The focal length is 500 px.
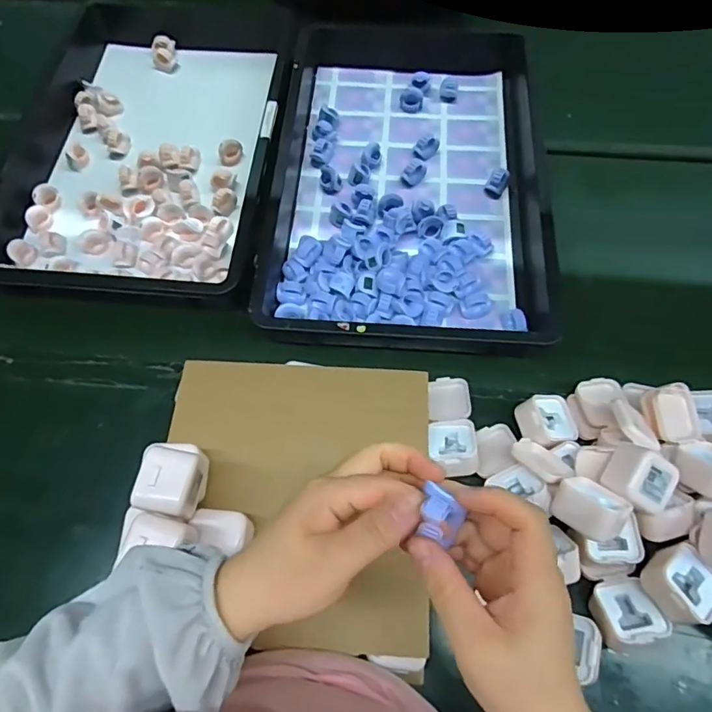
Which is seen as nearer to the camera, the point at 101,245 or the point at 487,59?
the point at 101,245

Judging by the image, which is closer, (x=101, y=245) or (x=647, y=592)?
(x=647, y=592)

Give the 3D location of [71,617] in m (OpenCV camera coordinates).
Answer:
(-0.158, 0.145, 0.277)

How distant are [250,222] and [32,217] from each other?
12.62 inches

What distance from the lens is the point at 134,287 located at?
23.81 inches

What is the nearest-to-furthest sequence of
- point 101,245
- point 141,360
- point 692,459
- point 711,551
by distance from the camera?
point 711,551, point 692,459, point 141,360, point 101,245

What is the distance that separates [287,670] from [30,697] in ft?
0.68

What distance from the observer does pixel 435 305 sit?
25.17 inches

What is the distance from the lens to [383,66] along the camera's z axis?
0.85 m

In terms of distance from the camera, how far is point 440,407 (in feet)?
1.92

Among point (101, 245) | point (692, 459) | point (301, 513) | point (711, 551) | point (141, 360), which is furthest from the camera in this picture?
point (101, 245)

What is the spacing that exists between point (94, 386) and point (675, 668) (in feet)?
2.25

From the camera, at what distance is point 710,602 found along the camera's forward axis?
1.460 ft

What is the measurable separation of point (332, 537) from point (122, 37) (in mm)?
986

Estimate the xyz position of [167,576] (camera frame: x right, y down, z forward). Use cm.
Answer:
(-9.9, 11.6, 26.2)

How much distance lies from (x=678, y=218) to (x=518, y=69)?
1.133 ft

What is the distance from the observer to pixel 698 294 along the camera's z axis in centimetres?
71.1

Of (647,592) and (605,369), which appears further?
(605,369)

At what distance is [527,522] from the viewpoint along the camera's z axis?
0.24 meters

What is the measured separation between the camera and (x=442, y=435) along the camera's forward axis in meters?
0.56

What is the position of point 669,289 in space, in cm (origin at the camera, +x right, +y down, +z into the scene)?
(45.8, -9.7, 73.1)

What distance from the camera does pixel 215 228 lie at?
2.260ft

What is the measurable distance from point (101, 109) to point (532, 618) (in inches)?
35.45
